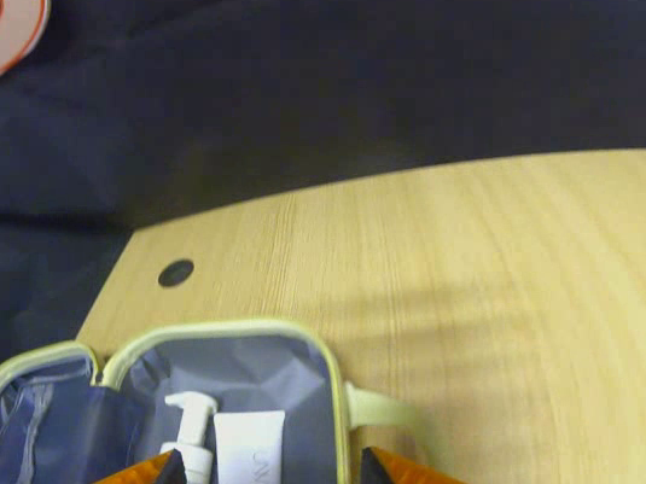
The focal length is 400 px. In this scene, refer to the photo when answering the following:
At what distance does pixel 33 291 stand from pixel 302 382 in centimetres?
56.0

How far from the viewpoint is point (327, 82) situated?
394 millimetres

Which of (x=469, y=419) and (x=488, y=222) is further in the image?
(x=488, y=222)

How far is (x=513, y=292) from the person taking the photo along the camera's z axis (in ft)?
1.13

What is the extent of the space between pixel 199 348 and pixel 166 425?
0.09 meters

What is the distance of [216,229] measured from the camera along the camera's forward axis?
1.782 ft

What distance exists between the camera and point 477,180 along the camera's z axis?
48.9 centimetres

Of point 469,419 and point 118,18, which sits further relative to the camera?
point 118,18

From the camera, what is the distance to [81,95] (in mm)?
363

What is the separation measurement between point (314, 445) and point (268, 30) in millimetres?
423

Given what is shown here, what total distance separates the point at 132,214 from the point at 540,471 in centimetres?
62.6

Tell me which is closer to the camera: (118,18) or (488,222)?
(118,18)

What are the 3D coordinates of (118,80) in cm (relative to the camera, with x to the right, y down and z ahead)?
(-21.7, -21.8, 35.8)

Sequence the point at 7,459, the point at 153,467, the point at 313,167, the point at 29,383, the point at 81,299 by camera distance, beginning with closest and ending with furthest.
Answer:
the point at 153,467
the point at 7,459
the point at 29,383
the point at 313,167
the point at 81,299

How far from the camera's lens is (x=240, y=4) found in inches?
12.06

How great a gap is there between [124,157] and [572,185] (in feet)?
1.96

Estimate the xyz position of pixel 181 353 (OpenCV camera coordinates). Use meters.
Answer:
(-0.122, 0.108, 0.307)

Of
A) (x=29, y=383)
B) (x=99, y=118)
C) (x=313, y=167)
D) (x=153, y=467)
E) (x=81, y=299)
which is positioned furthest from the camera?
(x=81, y=299)

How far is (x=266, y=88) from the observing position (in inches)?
15.59

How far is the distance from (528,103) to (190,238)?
510mm

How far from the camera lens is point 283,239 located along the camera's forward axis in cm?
49.0

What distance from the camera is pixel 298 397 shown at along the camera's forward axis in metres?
0.28

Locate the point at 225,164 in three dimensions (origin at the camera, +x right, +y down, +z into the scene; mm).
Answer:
(-125, -118, 491)
